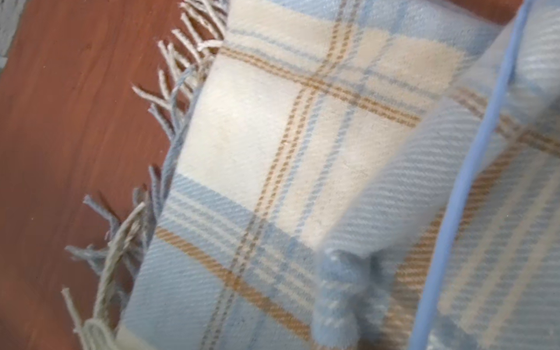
point (522, 230) depth = 12.6 cm.
point (264, 52) depth estimate = 21.7 cm.
point (165, 49) depth estimate = 31.8 cm.
distance between point (403, 97) and point (99, 181) = 26.6 cm.
